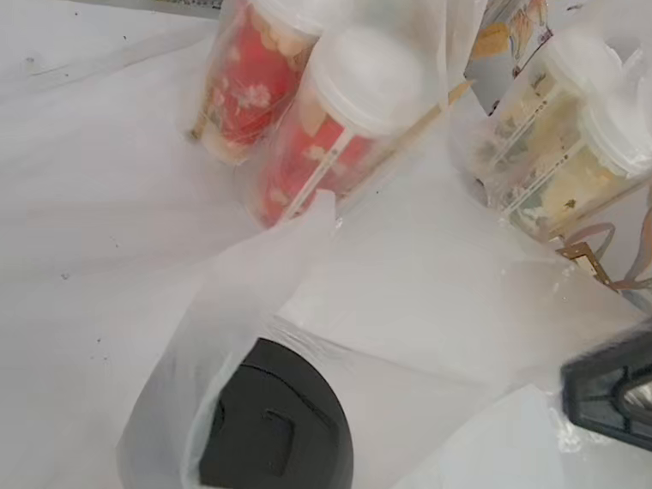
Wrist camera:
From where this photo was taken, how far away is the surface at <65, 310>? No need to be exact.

41cm

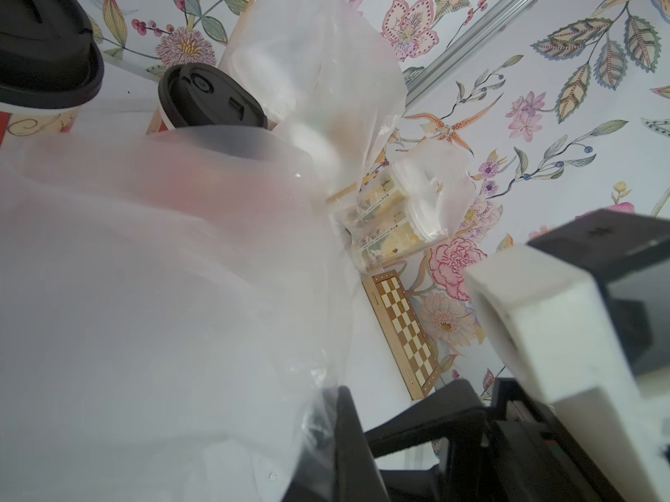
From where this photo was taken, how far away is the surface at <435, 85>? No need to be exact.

70cm

